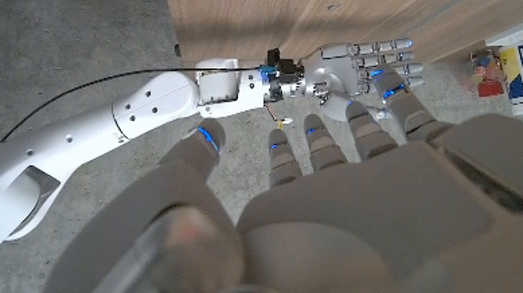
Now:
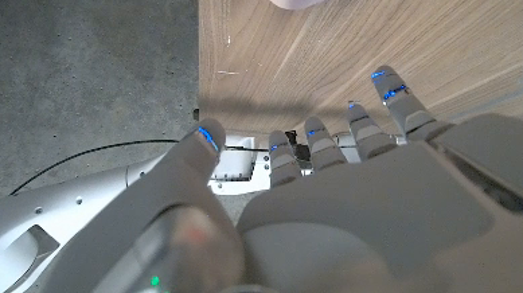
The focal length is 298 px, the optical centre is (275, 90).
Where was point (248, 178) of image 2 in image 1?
[234, 98]
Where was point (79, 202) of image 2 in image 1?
[70, 140]
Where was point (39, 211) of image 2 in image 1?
[31, 153]
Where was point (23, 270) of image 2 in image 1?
[29, 209]
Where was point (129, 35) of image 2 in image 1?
out of view
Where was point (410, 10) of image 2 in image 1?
out of view
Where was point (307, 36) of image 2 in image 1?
out of view
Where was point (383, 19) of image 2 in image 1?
out of view
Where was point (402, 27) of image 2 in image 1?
out of view
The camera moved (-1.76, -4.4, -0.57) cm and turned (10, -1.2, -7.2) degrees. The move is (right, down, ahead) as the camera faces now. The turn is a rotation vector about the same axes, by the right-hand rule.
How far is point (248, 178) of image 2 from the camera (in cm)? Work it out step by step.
Same point in image 1: (234, 98)
Lens distortion: small, but non-square pixels can throw off triangulation
Depth: about 49.5 cm
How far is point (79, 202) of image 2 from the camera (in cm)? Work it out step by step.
Same point in image 1: (70, 140)
Lens distortion: small, but non-square pixels can throw off triangulation
Depth: about 42.7 cm
